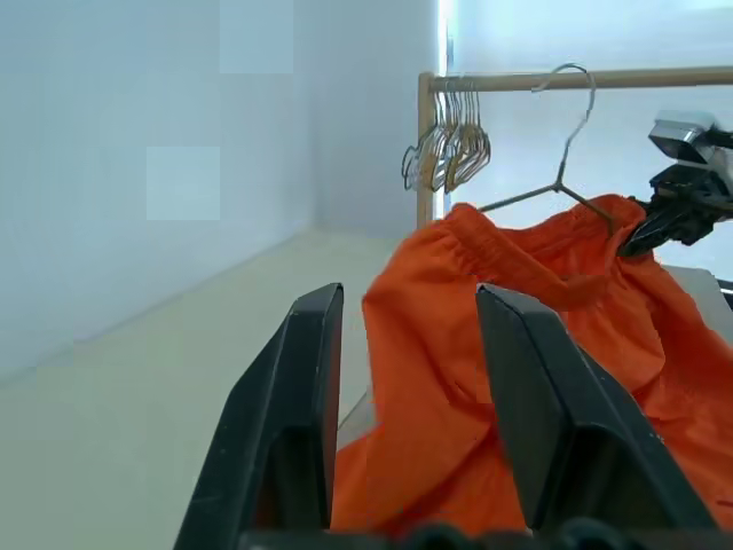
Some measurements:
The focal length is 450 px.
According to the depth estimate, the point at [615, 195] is 38.5 cm from the camera.
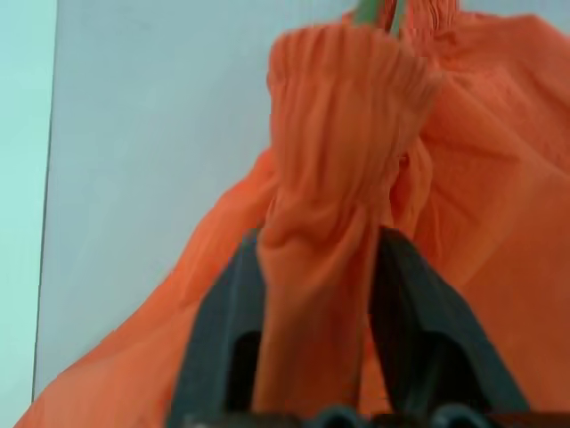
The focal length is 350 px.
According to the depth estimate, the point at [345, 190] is 6.8 cm from the camera.
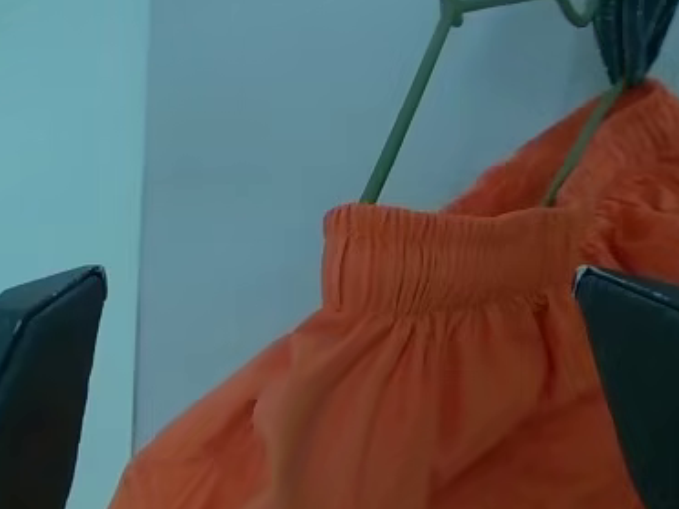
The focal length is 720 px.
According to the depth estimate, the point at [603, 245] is 28.0 cm from the camera.
